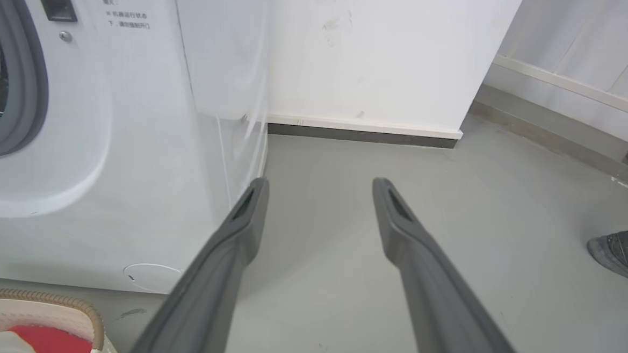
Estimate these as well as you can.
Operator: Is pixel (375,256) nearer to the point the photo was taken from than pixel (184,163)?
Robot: No.
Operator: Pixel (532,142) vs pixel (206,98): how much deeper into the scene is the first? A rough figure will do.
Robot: About 0.84m.
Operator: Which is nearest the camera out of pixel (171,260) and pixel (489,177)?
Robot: Pixel (171,260).
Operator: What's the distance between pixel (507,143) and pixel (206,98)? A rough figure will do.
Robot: About 1.22m.
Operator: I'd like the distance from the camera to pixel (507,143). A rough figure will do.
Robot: About 1.07m.
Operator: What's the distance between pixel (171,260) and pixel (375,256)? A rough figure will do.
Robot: About 0.42m.
